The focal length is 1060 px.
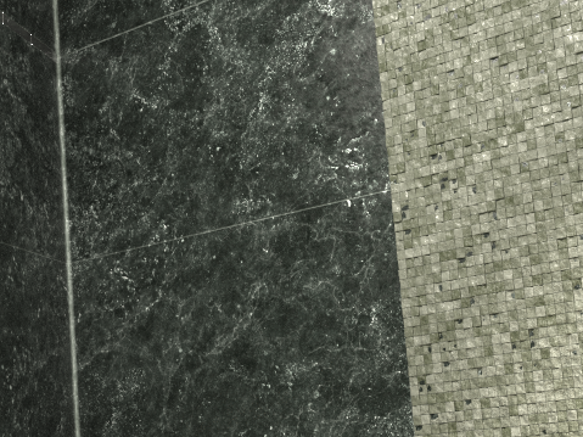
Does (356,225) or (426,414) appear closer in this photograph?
(426,414)

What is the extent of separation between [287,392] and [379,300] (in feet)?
1.05

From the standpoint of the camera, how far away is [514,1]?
2.12 metres

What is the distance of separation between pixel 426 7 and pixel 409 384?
2.58ft

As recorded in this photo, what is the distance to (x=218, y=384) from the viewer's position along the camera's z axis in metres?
2.52

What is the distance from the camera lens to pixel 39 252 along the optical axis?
275 centimetres

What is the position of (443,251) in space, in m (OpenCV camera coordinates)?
(0.31, 0.07, 2.16)

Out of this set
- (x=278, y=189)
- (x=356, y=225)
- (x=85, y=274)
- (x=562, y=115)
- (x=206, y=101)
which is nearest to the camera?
(x=562, y=115)

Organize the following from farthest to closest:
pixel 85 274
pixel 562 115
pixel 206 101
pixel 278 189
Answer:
pixel 85 274, pixel 206 101, pixel 278 189, pixel 562 115

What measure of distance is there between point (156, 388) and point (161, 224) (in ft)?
1.33

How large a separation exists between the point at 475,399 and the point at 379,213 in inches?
18.0

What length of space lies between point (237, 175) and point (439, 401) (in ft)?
2.49

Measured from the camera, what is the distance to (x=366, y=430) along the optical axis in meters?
2.23

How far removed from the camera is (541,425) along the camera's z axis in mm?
1973

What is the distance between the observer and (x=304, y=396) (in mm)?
2350

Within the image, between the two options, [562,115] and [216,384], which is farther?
[216,384]

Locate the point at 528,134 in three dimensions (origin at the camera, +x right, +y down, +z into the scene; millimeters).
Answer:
(465, -165, 2065)

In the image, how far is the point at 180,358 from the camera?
260cm

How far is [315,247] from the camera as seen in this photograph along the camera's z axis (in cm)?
238

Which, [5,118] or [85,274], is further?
[85,274]

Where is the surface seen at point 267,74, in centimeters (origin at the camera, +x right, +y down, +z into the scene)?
(-5, -33, 252)

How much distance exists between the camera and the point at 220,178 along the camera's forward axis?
2.58 metres

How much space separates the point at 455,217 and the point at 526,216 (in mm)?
160
